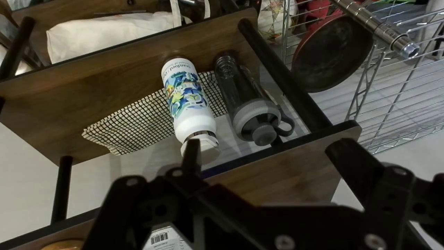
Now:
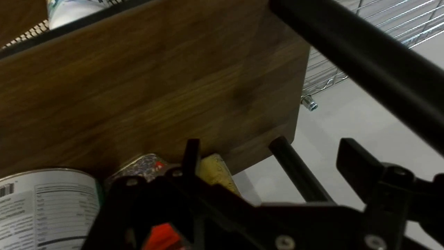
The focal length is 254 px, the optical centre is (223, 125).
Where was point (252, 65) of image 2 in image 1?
[309, 174]
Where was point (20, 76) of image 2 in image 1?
hidden
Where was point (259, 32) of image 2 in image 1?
[316, 161]
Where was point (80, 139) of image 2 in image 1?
hidden
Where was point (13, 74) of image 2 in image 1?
hidden
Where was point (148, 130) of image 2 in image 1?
hidden
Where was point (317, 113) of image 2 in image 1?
hidden
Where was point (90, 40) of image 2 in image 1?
[231, 173]
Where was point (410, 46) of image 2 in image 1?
[437, 128]
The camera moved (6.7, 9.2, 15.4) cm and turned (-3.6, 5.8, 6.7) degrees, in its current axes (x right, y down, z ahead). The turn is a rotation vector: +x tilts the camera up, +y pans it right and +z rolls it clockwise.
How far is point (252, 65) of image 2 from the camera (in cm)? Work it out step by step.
Same point in image 1: (309, 174)
Lens distortion: small
Corrected for the turn = (309, 174) rotated by (3.6, -5.8, -6.7) degrees = (285, 148)
Shift in y = 148 − 65 = 83 px
Pixels from centre = 148 − 125 = 23 px
Depth = (focal length × move down − pixels from centre × move ahead) ÷ shift = (254 × 9.2 − 23 × 15.4) ÷ 83 = (2336.8 − 354.2) ÷ 83 = 1982.6 ÷ 83 = 23.9 cm
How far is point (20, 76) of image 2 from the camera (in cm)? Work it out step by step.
Same point in image 1: hidden, so can't triangulate
Depth ≈ 15.6 cm
